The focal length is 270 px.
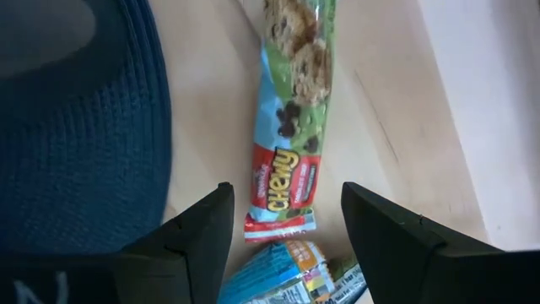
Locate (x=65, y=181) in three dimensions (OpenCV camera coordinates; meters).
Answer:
(-0.111, 0.017, 0.149)

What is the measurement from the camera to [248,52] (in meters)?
0.134

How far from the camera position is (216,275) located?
0.080 m

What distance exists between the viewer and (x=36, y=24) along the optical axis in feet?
0.413

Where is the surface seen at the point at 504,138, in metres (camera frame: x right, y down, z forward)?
(0.129, -0.007, 0.149)

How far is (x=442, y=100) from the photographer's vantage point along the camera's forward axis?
0.143m

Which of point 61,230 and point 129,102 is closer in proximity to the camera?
point 129,102

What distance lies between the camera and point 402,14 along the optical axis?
5.13 inches

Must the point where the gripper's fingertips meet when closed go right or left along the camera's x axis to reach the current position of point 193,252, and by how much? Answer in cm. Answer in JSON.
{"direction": "left", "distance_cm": 2.7}

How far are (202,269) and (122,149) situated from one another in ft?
0.338

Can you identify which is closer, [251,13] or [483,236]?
[251,13]

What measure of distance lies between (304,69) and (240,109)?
40mm

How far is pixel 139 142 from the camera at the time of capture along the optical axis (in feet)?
0.471

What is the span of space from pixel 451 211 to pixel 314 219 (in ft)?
0.270

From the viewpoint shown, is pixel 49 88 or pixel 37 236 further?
pixel 37 236

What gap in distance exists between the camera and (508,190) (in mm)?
158

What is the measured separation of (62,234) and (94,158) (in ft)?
0.177

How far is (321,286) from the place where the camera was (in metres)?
0.148

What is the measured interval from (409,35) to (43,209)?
21.6 cm

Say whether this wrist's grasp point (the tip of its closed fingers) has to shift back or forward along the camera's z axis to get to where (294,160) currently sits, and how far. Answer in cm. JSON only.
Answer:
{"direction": "forward", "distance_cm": 2.3}

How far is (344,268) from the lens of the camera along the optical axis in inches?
5.94

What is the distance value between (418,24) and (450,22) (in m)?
0.015

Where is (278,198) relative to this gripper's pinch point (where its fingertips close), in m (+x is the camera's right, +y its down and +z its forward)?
(-0.005, 0.006, 0.029)

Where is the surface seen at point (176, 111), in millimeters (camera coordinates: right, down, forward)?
(-47, -20, 142)

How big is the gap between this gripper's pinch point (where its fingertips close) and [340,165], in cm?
5.3
